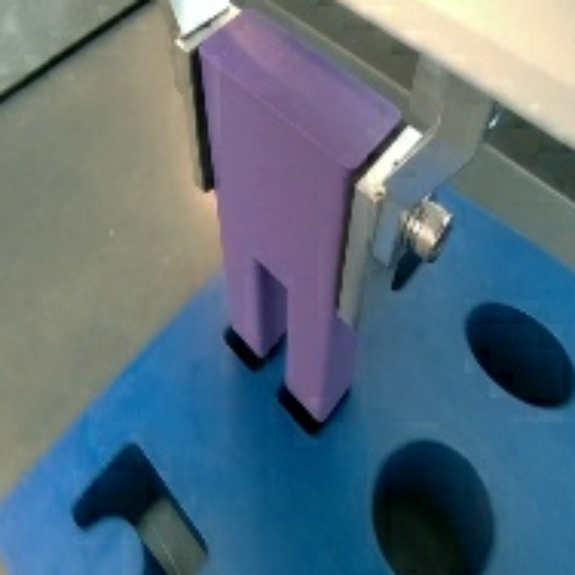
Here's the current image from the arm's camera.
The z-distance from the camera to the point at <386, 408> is 7.5 inches.
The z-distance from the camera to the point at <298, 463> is 7.1 inches.
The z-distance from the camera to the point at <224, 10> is 5.3 inches.
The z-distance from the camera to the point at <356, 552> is 6.5 inches.
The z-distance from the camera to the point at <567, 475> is 6.9 inches.
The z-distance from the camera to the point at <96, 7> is 16.8 inches.
